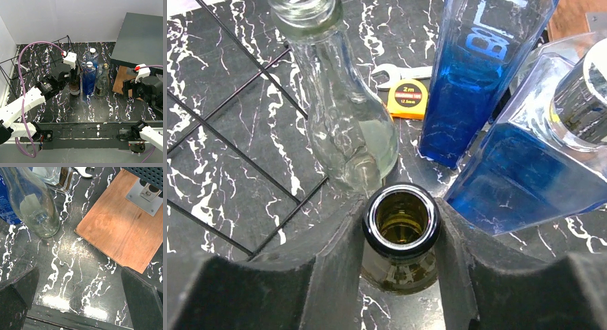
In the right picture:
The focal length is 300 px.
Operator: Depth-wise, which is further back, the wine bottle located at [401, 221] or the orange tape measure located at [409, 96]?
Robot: orange tape measure
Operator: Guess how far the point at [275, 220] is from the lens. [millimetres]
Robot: 396
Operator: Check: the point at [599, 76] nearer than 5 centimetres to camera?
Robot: No
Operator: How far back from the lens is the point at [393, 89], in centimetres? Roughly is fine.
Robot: 43
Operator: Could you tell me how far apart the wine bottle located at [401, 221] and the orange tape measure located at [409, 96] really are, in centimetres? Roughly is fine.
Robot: 31
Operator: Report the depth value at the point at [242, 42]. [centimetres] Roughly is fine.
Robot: 49
